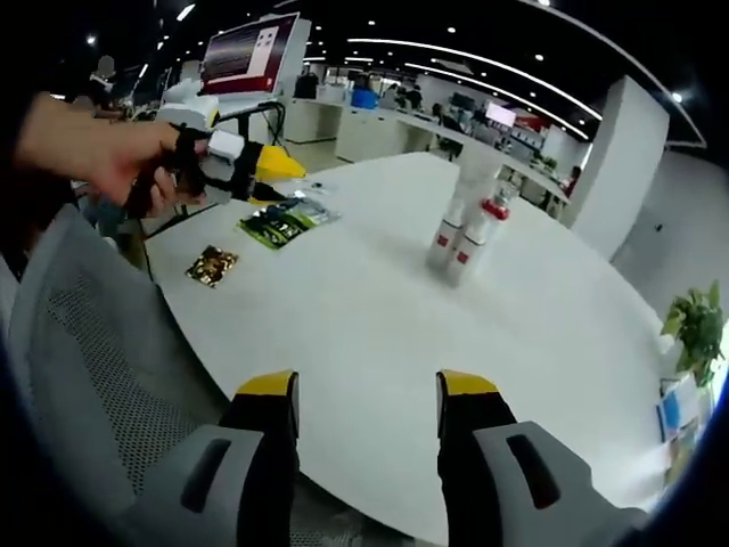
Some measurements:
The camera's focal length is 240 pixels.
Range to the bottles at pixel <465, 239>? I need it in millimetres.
~303 millimetres
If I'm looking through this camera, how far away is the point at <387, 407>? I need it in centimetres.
~20 centimetres
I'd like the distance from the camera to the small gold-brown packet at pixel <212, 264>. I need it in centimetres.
~28 centimetres
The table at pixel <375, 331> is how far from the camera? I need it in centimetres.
~26 centimetres
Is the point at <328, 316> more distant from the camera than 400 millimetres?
No
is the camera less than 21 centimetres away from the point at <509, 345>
No
